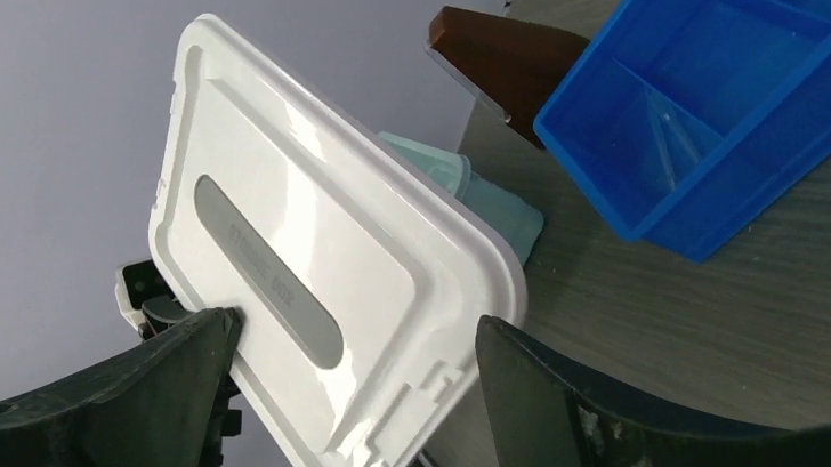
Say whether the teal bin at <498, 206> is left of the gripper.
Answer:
no
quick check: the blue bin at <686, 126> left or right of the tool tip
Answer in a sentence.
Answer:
From the hand's current position, the blue bin at <686, 126> is to the right.
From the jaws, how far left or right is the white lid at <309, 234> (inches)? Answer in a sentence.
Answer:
Measured left/right from the fingertips, the white lid at <309, 234> sits 0.9 inches to the left.
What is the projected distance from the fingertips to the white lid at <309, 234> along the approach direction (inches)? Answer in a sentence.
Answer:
To be level with the white lid at <309, 234>, the gripper must still advance 4.0 inches.
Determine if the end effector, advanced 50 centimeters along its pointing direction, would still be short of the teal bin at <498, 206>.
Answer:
no
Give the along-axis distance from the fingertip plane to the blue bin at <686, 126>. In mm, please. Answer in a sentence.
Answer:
Looking down the gripper's axis, the fingertips are behind the blue bin at <686, 126> by 292 millimeters.
